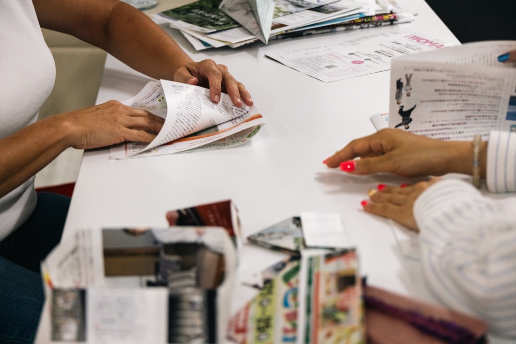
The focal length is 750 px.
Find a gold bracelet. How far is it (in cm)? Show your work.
Position in the image: (476, 161)
Endpoints: (476, 134), (477, 188)
Apparent span = sqrt((477 - 476)**2 + (188 - 134)**2) = 54 px
Physical span ~ 5.9 cm
Distance from the camera = focal length * physical span / apparent span = 750 * 5.9 / 54 = 81.9 cm
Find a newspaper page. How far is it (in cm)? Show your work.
Position in the image: (356, 55)
Endpoints: (268, 55), (449, 45)
Apparent span = sqrt((449 - 268)**2 + (55 - 45)**2) = 181 px
Physical span ~ 28.5 cm
Distance from the camera = focal length * physical span / apparent span = 750 * 28.5 / 181 = 118.1 cm
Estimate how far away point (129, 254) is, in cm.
68.3
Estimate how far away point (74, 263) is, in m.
0.68
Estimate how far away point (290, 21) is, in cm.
126.0
